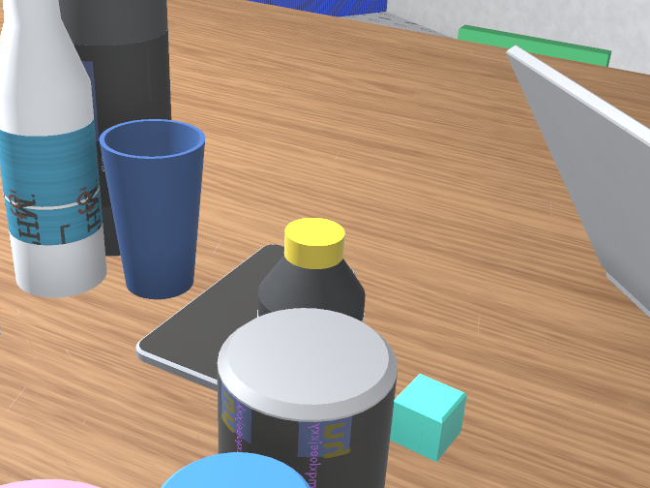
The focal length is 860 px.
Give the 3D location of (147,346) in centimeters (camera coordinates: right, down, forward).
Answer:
(-10.7, 6.2, 52.2)

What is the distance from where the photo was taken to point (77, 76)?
52.6cm

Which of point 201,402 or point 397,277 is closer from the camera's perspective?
point 201,402

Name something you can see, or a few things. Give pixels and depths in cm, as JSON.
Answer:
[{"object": "block", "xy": [428, 416], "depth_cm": 44.6}]

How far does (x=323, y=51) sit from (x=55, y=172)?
62.8 centimetres

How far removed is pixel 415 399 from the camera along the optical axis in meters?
0.46

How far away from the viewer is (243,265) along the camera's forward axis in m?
0.61

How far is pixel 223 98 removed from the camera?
36.78 inches

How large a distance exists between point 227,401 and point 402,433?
15.1cm

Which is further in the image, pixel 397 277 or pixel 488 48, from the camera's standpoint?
pixel 488 48

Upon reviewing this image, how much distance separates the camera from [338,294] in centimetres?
42.7

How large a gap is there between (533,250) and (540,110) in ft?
0.53

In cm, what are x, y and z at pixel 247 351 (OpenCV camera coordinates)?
(-3.2, 4.4, 35.1)

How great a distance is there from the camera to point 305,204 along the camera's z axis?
71.8 cm

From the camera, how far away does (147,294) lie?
0.58 metres

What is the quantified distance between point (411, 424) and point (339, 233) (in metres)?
0.11

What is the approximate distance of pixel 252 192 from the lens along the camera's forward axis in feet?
2.41
